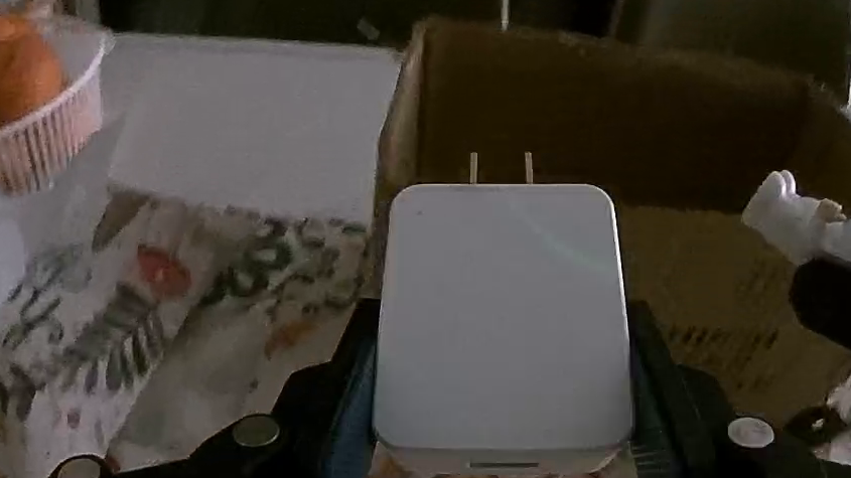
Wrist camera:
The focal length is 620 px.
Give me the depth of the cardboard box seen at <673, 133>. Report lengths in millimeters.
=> ~350 millimeters.
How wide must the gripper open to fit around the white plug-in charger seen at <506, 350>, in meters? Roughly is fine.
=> ~0.04 meters.
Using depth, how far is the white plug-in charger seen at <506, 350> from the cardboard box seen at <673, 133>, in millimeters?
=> ~273 millimeters.
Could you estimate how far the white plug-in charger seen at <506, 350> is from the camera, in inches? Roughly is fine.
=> ~4 inches.
